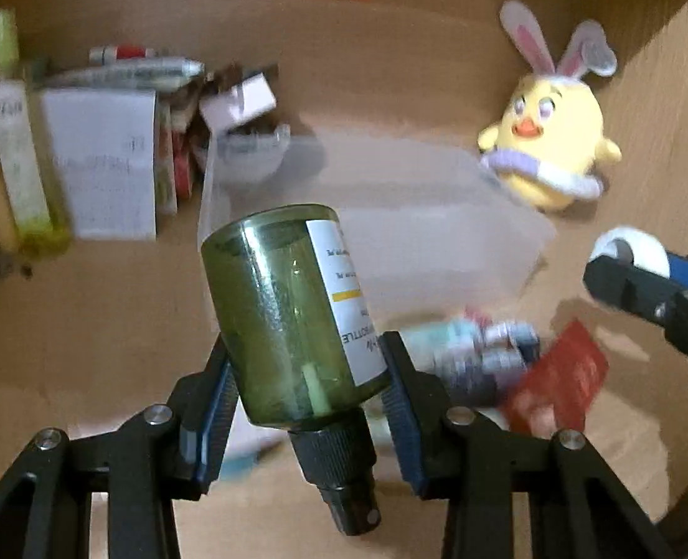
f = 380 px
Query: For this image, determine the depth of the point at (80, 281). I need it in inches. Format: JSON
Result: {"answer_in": 10.1}
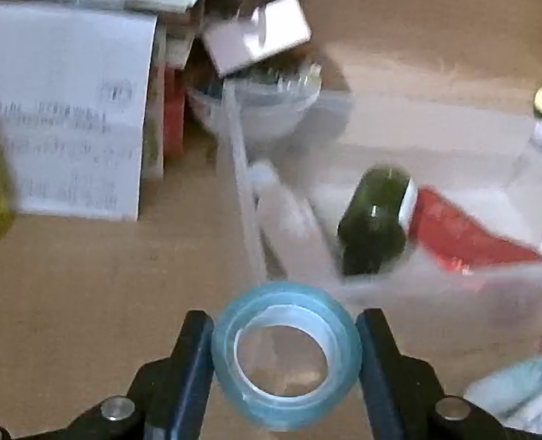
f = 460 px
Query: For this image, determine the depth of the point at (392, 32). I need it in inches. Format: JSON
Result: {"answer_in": 15.3}
